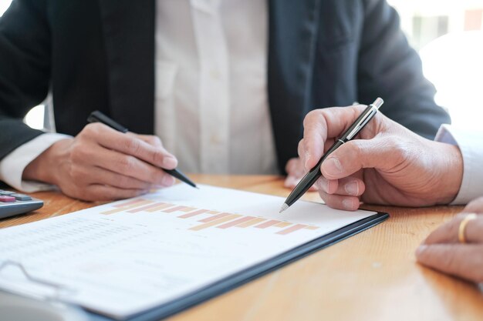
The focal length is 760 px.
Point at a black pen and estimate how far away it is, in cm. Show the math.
Location: (335, 146)
Endpoints: (280, 212), (381, 98)
Apparent size = sqrt((381 - 280)**2 + (212 - 98)**2) = 152 px
True size ~ 13.2 cm
Depth = focal length * true size / apparent size = 760 * 13.2 / 152 = 66.0 cm
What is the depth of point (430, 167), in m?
0.67
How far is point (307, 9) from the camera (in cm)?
95.6
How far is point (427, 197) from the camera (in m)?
0.69
